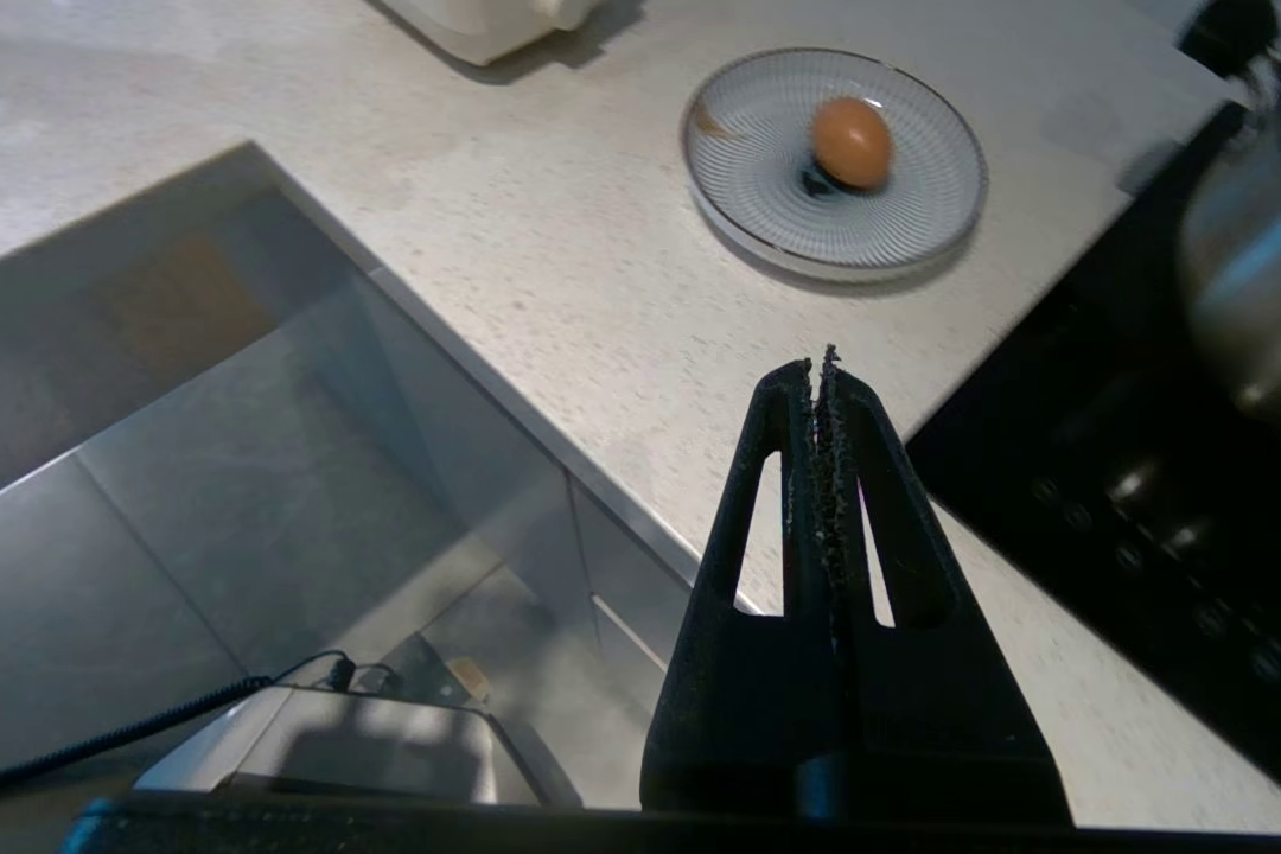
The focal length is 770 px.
I'm about to grab the egg. How wide is it (mm)? A rough figure will do. Just the number.
=> 46
what is distance of the egg to the camera
Measure in mm. A rough figure will do. Just the number.
=> 441
